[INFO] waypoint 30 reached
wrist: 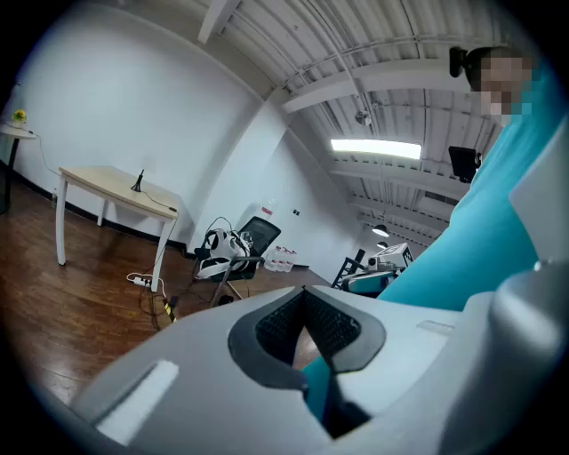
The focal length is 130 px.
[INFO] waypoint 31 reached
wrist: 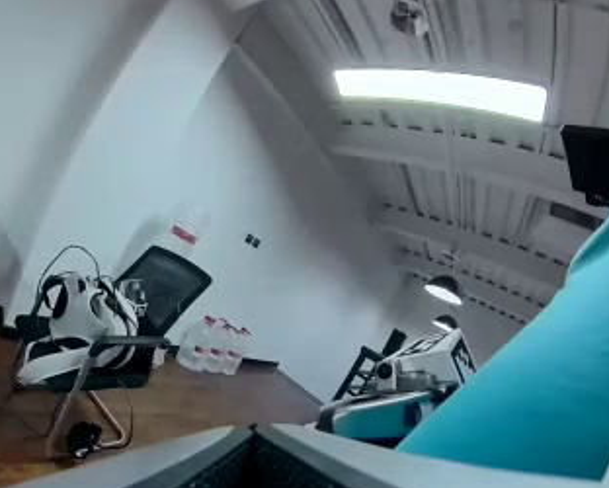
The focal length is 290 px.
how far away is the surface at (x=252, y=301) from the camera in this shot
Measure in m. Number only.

3.66

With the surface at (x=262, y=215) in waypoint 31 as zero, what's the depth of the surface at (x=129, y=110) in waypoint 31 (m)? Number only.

-1.63

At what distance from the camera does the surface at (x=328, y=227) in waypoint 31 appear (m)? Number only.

4.68

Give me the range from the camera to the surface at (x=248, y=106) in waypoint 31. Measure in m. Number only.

3.18

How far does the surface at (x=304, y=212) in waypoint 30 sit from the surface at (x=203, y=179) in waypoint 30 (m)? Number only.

2.76

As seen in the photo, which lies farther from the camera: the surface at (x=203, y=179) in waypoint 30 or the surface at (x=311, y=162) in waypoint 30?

surface at (x=311, y=162) in waypoint 30

